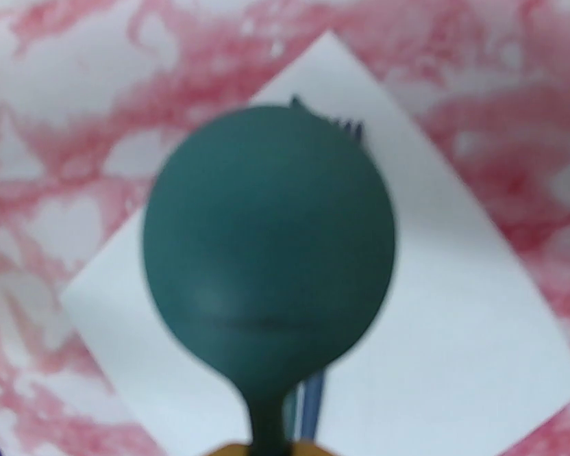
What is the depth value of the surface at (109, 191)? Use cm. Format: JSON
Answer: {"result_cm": 22}
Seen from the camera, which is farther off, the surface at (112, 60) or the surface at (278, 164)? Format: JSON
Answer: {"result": "surface at (112, 60)"}
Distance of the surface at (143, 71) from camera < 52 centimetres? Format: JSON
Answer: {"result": true}
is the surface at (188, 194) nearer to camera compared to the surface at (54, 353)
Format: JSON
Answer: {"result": true}
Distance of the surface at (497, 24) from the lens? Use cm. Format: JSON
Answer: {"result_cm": 17}
